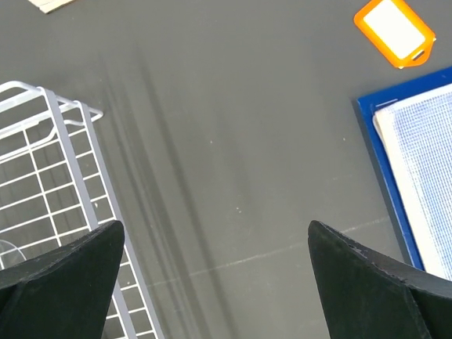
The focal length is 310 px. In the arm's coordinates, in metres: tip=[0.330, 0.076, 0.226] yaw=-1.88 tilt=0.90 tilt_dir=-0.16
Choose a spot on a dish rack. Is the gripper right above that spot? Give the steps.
Dish rack: at (43, 187)
Going straight down, the gripper lands at: (252, 205)
Offset right in the image ≈ -0.274 m
Offset up in the image ≈ 0.021 m
Image right, in the arm's axes = (cos(yaw), sin(yaw)) = (cos(-1.88), sin(-1.88)) = (-0.304, -0.953)
Image up, in the arm's axes = (-sin(yaw), cos(yaw)) = (0.953, -0.304)
Move = offset right × image right + offset up × image up = -0.274 × (-0.304, -0.953) + 0.021 × (0.953, -0.304) = (0.103, 0.255) m
Goal = tip + move = (0.330, 0.076) + (0.103, 0.255) = (0.433, 0.331) m
Distance to move = √(0.103² + 0.255²) = 0.275 m
Lined up (within 0.02 m)? 0.275 ≥ 0.02, so no
